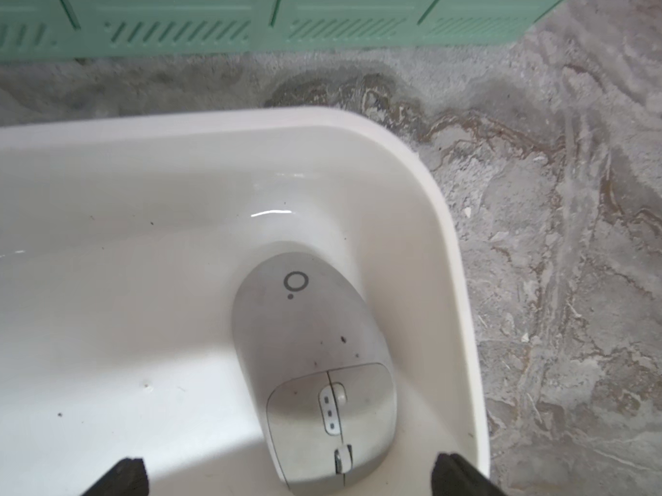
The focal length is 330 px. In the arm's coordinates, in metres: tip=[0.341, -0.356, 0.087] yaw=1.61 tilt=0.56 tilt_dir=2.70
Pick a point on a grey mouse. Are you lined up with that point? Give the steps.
Grey mouse: at (316, 369)
Spot straight below the gripper: (267, 425)
Error right in the picture ≈ 0.019 m
Error up in the picture ≈ 0.019 m
Picture right, in the arm's axes = (cos(yaw), sin(yaw)) = (cos(1.61), sin(1.61)) = (-0.039, 0.999)
Picture up, in the arm's axes = (-sin(yaw), cos(yaw)) = (-0.999, -0.039)
Move = error right * picture right + error up * picture up = 0.019 * (-0.039, 0.999) + 0.019 * (-0.999, -0.039) = (-0.020, 0.018) m
Goal = tip + move = (0.341, -0.356) + (-0.020, 0.018) = (0.321, -0.338) m
Length of the move = sqrt((-0.020)^2 + 0.018^2) = 0.027 m
Lined up (within 0.02 m)? 0.027 >= 0.02, so no
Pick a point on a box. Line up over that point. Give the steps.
Box: at (451, 248)
Spot straight below the gripper: (267, 425)
Error right in the picture ≈ 0.056 m
Error up in the picture ≈ 0.062 m
Picture right, in the arm's axes = (cos(yaw), sin(yaw)) = (cos(1.61), sin(1.61)) = (-0.039, 0.999)
Picture up, in the arm's axes = (-sin(yaw), cos(yaw)) = (-0.999, -0.039)
Move = error right * picture right + error up * picture up = 0.056 * (-0.039, 0.999) + 0.062 * (-0.999, -0.039) = (-0.064, 0.054) m
Goal = tip + move = (0.341, -0.356) + (-0.064, 0.054) = (0.277, -0.302) m
Length of the move = sqrt((-0.064)^2 + 0.054^2) = 0.084 m
Lined up already (within 0.02 m)? 0.084 >= 0.02, so no
